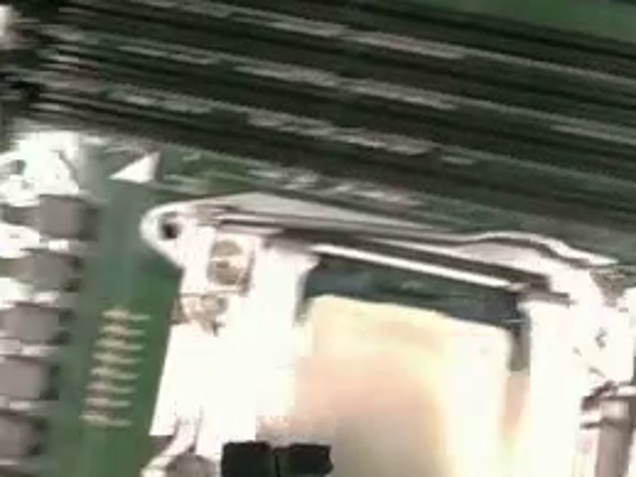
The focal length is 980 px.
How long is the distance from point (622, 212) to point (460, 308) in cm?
3.7

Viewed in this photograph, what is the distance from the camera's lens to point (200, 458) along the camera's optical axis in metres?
0.181

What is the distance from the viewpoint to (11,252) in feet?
0.608

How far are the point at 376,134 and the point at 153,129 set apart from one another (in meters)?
0.044

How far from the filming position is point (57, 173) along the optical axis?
188mm

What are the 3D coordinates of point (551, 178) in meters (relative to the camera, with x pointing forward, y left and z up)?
(0.195, -0.045, 0.012)

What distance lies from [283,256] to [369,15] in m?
0.052

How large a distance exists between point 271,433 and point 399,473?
0.077 ft

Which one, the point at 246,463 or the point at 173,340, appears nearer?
the point at 246,463

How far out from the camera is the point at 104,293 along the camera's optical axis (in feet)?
0.613

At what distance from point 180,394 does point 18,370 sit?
1.20 inches

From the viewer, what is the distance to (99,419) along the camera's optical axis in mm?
185

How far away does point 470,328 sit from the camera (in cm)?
18.5

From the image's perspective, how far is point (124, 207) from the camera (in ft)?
0.619

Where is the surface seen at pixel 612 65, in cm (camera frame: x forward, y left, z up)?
(19.7, -5.8, 3.4)

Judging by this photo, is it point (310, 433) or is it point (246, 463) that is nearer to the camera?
point (246, 463)

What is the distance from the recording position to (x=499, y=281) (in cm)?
18.9

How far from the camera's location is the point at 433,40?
19.5 centimetres

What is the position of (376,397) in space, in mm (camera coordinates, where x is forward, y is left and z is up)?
(182, -10, -28)

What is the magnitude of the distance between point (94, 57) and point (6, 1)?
2.2 cm
